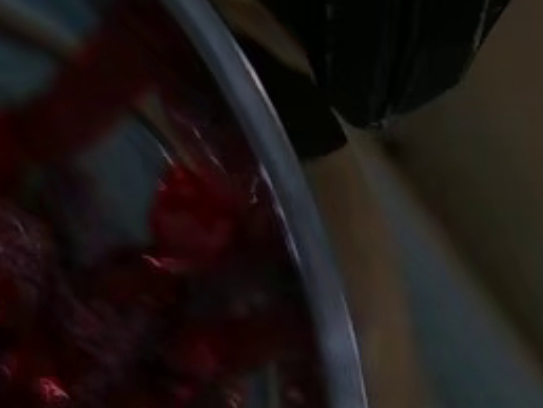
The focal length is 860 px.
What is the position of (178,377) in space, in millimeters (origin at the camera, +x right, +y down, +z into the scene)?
(-14, 25, 128)

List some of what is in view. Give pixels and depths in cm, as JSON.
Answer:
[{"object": "bowl", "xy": [60, 381], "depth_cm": 13.9}]

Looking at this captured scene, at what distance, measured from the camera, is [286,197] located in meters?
0.089

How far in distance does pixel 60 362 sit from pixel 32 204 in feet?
0.084

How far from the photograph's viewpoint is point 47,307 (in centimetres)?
13.8

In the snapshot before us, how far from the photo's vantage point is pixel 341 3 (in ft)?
0.239

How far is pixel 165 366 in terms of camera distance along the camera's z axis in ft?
0.423

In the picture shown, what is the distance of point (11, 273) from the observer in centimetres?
14.0

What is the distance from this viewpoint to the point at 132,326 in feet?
0.432

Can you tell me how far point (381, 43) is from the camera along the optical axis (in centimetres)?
7.9

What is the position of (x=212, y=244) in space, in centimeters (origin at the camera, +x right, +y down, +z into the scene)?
(-0.8, 0.6, 12.0)

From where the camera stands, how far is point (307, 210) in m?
0.087

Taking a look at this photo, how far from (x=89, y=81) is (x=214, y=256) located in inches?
1.31
